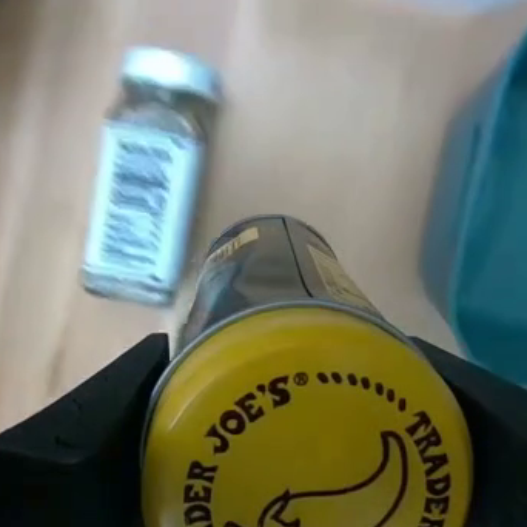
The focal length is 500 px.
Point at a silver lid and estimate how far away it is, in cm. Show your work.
Location: (171, 71)
Edge pixels: (123, 58), (219, 83)
Size in the image = √((219 − 123)² + (83 − 58)²) = 99 px
Actual size ≈ 4.1 cm
Depth = focal length × actual size / size in the image = 500 × 4.1 / 99 = 20.7 cm
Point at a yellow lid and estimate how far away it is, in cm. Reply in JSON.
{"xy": [305, 422], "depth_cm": 6.6}
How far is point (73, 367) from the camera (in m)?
0.27
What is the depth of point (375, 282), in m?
0.26
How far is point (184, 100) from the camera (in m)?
0.21
